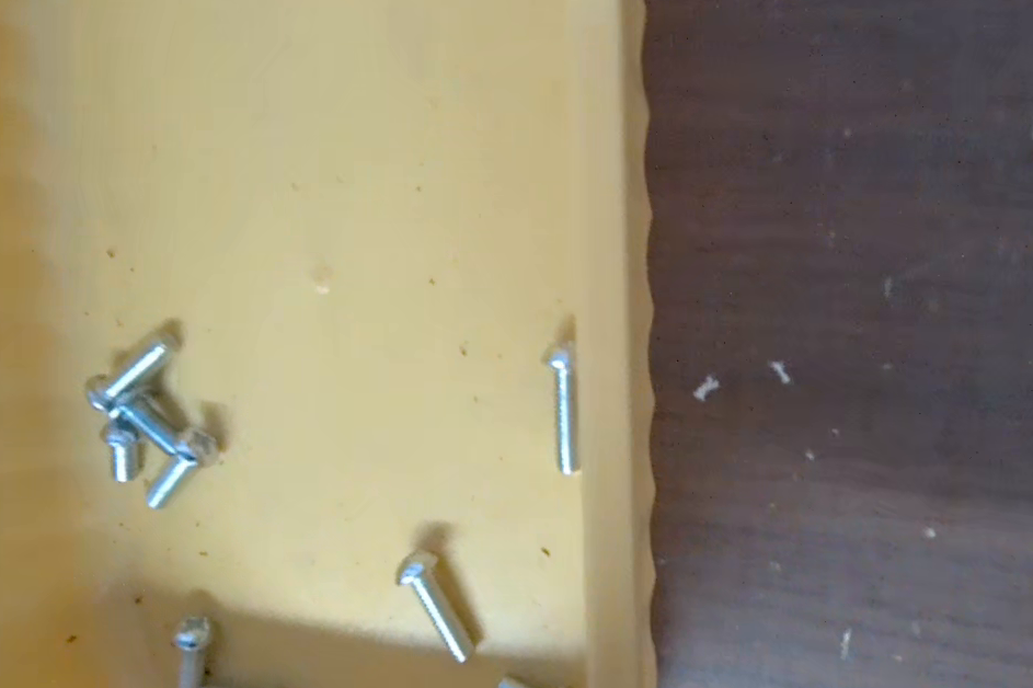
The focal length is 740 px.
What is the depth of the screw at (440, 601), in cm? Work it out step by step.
Physical size: about 2.4 cm
Opposite edges: (408, 556), (474, 648)
Size in the image = sqrt((474 - 408)^2 + (648 - 556)^2) = 113 px
Depth = focal length * physical size / size in the image = 740 * 2.4 / 113 = 15.7 cm
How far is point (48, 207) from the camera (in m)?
0.17
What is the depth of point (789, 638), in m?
0.15
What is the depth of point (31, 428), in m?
0.17
